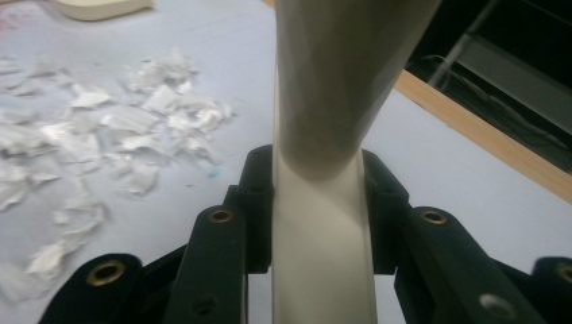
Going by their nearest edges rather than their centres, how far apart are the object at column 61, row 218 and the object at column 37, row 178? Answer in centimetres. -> around 3 centimeters
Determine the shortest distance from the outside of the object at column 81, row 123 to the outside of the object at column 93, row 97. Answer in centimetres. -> around 1 centimeter
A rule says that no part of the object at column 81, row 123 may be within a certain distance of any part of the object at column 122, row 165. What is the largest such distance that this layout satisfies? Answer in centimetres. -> around 3 centimeters
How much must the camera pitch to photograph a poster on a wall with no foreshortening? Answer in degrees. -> around 51 degrees
